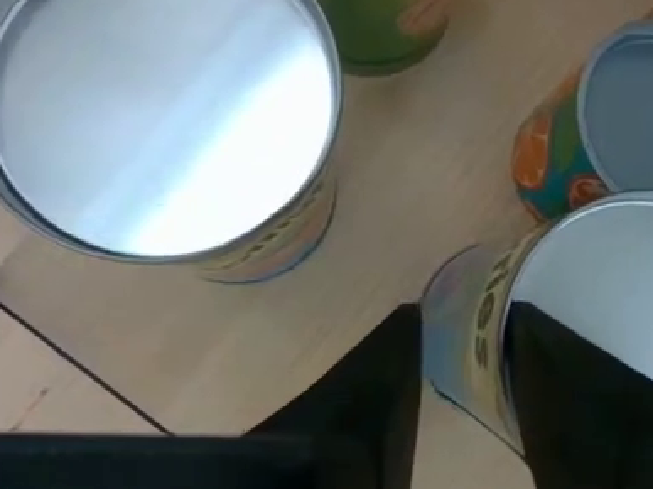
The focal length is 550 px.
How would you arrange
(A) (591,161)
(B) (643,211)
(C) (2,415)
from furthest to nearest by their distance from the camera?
(C) (2,415) → (A) (591,161) → (B) (643,211)

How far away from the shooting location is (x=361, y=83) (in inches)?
7.76

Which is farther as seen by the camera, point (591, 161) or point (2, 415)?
point (2, 415)

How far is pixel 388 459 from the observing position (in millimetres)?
62

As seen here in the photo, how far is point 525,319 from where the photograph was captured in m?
0.09

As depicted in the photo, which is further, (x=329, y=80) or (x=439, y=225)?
(x=439, y=225)

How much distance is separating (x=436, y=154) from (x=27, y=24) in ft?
0.43

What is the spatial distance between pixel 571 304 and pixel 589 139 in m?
0.07

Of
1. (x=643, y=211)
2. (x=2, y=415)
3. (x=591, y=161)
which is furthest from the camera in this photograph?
(x=2, y=415)

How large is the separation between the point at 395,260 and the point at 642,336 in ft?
0.34

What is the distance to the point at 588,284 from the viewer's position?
9.6 cm

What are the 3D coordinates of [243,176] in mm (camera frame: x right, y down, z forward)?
(-14, -12, 99)

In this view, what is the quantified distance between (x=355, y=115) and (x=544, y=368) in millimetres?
136

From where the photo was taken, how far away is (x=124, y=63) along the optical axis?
9.9 centimetres

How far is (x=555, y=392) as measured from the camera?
0.243 ft

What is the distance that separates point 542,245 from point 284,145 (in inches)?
1.96

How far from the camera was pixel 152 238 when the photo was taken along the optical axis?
9.9 cm

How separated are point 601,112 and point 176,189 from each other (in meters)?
0.12

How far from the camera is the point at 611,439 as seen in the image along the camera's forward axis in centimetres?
5.7

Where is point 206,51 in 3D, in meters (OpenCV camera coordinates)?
(-0.021, -0.034, 0.100)

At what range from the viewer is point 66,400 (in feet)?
0.77

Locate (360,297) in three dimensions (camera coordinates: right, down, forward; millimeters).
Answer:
(12, 18, 192)

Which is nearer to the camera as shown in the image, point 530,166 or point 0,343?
point 530,166
